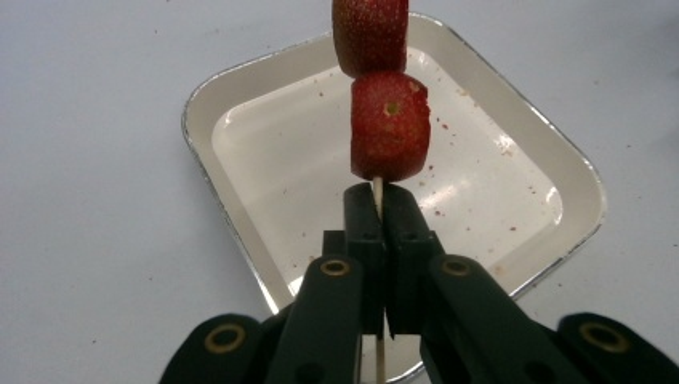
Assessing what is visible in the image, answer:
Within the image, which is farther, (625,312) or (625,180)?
(625,180)

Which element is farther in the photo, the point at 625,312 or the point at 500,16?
the point at 500,16

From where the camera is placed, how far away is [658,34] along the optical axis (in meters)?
0.235

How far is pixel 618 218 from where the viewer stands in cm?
16.6

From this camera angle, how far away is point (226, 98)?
17.0 centimetres

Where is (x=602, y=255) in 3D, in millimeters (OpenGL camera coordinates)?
(119, -29, -156)

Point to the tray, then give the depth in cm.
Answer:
(241,144), 16.6 cm

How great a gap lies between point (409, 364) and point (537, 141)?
12.6cm

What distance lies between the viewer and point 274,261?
141 millimetres

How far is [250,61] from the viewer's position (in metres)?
0.168

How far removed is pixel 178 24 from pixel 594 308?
0.843 ft

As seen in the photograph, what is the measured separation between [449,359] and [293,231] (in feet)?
0.305

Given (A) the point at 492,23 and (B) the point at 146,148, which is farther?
(A) the point at 492,23

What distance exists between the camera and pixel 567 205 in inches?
6.35

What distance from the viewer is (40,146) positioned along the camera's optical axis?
160 millimetres

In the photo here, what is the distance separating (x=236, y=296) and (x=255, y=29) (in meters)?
0.155

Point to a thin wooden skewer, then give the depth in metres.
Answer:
(377, 194), 0.096 metres

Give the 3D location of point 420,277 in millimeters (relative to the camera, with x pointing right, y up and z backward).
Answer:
(17, -18, -74)

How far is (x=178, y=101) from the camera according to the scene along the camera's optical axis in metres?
0.177
